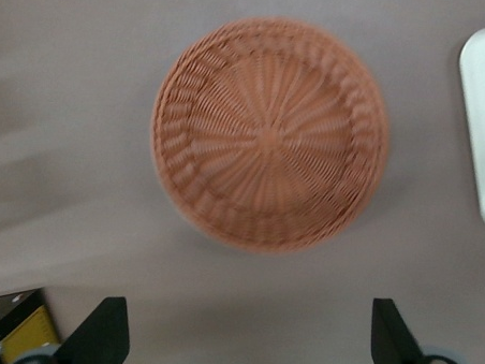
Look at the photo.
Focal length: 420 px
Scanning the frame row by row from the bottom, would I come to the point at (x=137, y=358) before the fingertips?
Yes.
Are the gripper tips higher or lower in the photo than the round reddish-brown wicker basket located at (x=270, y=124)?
In the photo, the gripper tips appear lower than the round reddish-brown wicker basket located at (x=270, y=124).
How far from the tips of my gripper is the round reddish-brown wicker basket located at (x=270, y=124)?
My estimate: 400mm.
